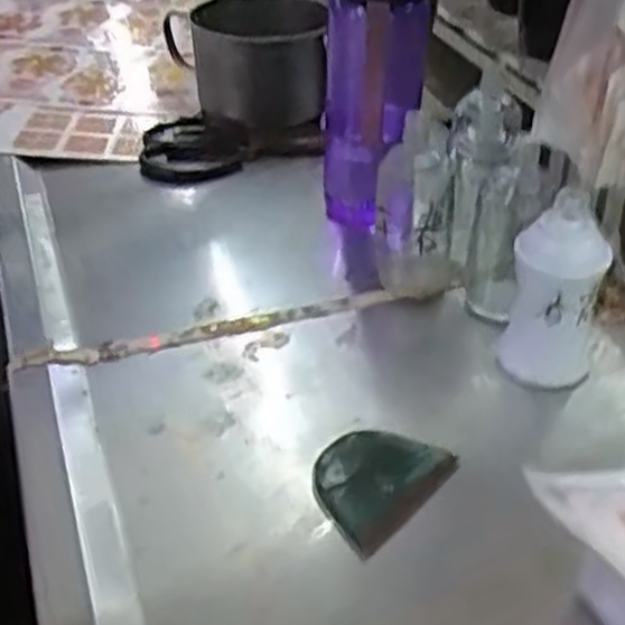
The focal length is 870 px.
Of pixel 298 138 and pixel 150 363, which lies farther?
pixel 298 138

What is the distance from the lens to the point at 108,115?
78.7 centimetres

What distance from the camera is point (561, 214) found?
1.603 ft

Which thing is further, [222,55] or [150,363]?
[222,55]

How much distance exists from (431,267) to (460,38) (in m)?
0.414

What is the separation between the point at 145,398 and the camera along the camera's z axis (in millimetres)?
522

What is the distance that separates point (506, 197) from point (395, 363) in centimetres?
13.2

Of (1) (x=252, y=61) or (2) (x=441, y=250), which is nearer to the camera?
(2) (x=441, y=250)

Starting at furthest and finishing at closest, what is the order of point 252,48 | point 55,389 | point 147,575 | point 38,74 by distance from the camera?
point 38,74, point 252,48, point 55,389, point 147,575

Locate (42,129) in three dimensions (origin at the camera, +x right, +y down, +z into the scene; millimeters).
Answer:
(-230, -156, 759)

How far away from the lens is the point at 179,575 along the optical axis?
0.425m

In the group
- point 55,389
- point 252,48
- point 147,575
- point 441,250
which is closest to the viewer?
point 147,575

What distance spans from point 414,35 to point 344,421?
281mm

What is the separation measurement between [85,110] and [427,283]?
1.228 feet

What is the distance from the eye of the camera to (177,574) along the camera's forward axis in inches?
16.75

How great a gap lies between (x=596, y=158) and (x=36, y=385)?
13.52 inches

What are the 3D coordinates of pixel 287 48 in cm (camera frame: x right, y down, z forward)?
(-2.1, -22.4, 74.9)

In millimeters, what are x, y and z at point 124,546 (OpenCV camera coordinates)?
(-94, 118, 437)

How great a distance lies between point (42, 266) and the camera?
1.980 ft

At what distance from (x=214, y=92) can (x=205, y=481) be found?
44.7cm

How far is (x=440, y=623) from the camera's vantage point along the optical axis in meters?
0.422

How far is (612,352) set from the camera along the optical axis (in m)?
0.568

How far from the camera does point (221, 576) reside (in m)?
0.424
